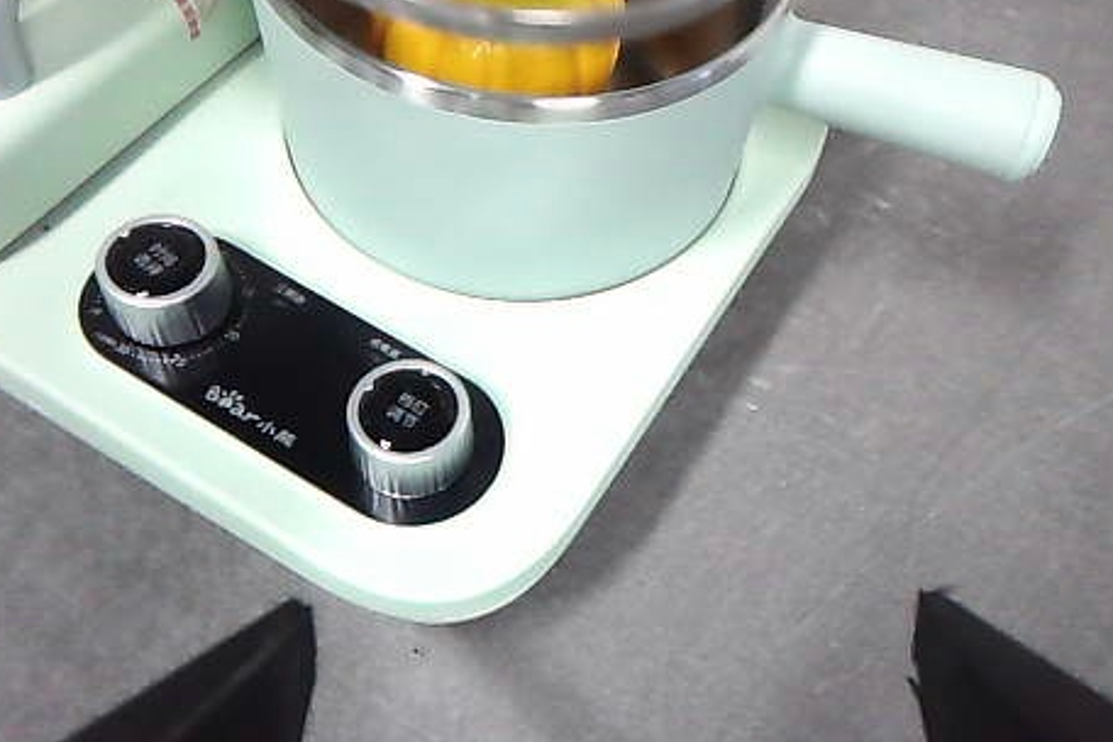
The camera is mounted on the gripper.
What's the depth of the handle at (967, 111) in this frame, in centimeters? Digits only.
31.6
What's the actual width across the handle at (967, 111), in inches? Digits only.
1.1
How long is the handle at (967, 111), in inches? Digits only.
3.0
